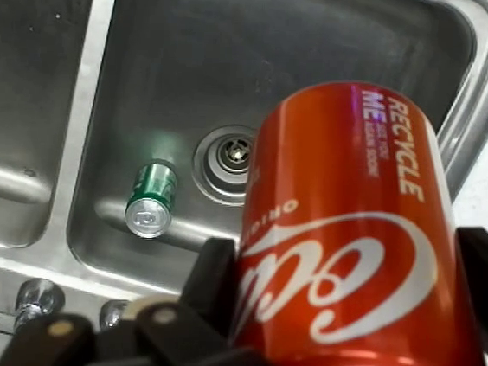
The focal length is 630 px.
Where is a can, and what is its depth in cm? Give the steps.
Position in the image: (341, 238)
Opposite edges: (240, 240), (455, 240)
Size in pixels = 455 - 240 = 215 px
Actual size ≈ 5.1 cm
Distance = focal length * actual size / size in pixels = 630 * 5.1 / 215 = 14.9 cm
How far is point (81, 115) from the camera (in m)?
0.678
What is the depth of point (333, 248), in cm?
13.6
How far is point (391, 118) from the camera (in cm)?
16.7
